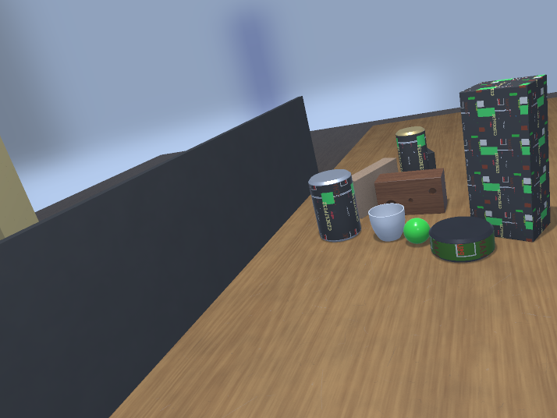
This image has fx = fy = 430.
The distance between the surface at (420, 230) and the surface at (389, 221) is 4.9 cm.
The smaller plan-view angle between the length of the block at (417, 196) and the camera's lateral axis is 25°.
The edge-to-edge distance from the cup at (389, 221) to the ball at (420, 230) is 0.7 cm.
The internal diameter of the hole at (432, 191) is 1.3 cm.
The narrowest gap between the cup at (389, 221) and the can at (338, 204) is 2.8 cm.
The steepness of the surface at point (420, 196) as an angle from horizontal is 90°.
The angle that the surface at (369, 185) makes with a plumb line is 0°.
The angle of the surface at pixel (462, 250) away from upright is 0°.
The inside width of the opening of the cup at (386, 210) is 5.4 cm.
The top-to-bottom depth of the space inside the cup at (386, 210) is 4.1 cm.
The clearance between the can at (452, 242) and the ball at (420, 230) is 0.7 cm.
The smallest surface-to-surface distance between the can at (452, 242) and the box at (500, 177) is 0.8 cm.
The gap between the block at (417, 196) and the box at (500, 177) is 7.5 cm.
